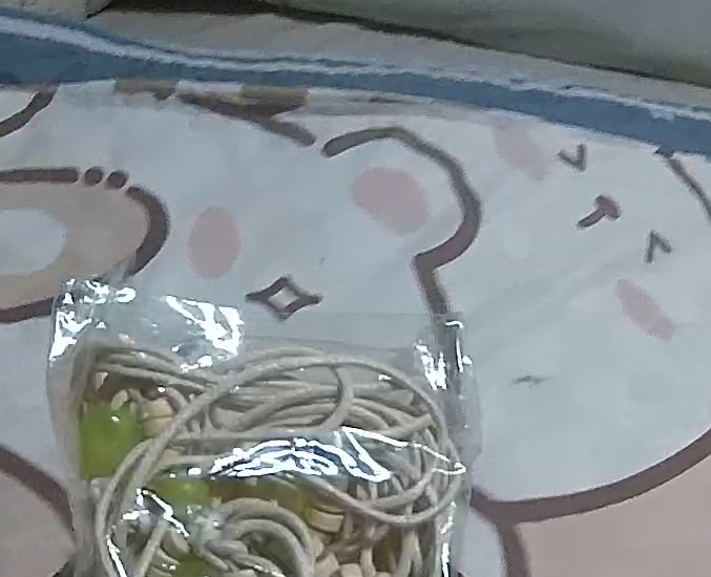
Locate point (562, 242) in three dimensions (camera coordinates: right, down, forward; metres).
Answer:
(0.128, -0.030, 0.474)

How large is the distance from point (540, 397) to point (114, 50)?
379mm

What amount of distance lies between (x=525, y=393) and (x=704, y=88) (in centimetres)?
49.7

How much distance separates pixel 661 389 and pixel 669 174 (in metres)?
0.189

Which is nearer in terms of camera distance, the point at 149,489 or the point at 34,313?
the point at 149,489

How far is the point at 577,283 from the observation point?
0.459 m

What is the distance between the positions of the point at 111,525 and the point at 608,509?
295mm

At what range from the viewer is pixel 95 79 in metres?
0.507

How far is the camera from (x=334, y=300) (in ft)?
1.363

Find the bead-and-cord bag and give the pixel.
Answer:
(262, 528)

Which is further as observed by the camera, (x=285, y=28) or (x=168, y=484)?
(x=285, y=28)

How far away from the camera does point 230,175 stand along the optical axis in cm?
45.6

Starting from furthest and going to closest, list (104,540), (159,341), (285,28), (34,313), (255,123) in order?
(285,28), (255,123), (34,313), (159,341), (104,540)

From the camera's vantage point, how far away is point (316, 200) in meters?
0.453

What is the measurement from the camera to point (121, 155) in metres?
0.452

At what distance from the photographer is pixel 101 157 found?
0.449 m

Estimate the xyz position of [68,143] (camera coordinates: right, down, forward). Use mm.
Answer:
(-172, -92, 452)

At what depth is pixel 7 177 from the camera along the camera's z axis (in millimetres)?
428
